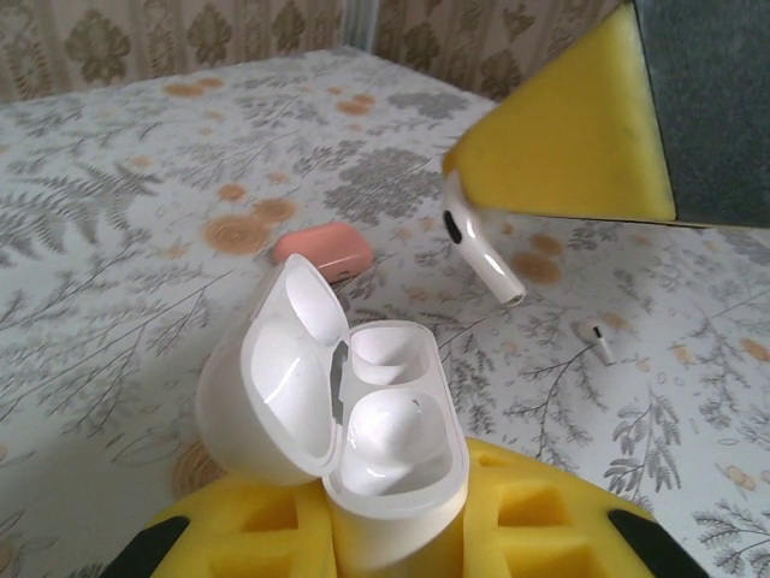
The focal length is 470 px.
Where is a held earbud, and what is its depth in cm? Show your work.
Location: (478, 235)
Edges: (443, 187), (509, 301)
Apparent size = sqrt((509 - 443)**2 + (301 - 187)**2) = 132 px
Actual size ~ 2.9 cm
Distance from the camera = focal length * actual size / apparent size = 470 * 2.9 / 132 = 10.3 cm
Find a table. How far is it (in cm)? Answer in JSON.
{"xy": [120, 241], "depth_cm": 29.5}
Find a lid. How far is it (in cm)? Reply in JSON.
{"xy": [283, 373], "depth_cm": 6.7}
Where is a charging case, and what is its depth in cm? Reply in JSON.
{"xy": [391, 464], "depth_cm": 6.9}
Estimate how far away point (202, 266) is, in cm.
29.1
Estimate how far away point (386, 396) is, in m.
0.077
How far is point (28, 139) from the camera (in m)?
0.366
